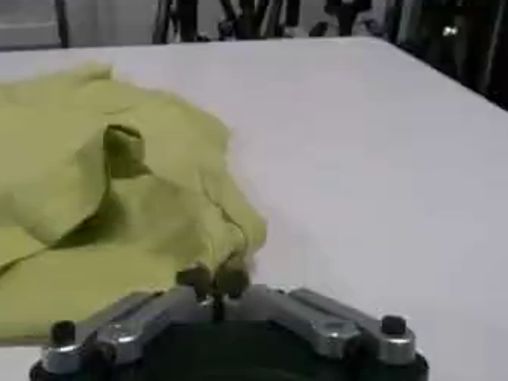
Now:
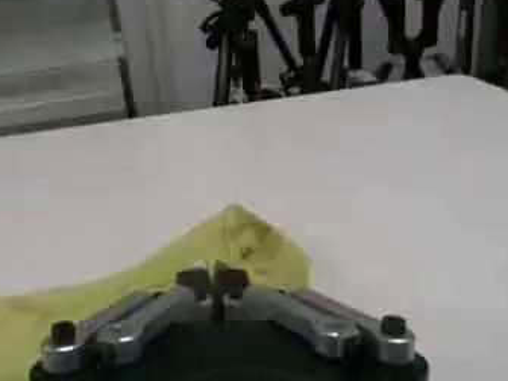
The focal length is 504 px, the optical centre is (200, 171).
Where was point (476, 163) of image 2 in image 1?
[367, 114]
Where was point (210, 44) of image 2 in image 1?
out of view
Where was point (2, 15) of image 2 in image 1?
out of view
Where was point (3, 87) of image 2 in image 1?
out of view
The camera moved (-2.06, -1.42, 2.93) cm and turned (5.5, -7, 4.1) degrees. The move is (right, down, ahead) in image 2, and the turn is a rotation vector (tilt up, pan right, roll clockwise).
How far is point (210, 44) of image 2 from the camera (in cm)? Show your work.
In image 1: out of view, so can't triangulate
Depth ≈ 107.5 cm
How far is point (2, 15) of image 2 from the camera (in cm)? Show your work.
In image 1: out of view, so can't triangulate
Depth ≈ 135.4 cm
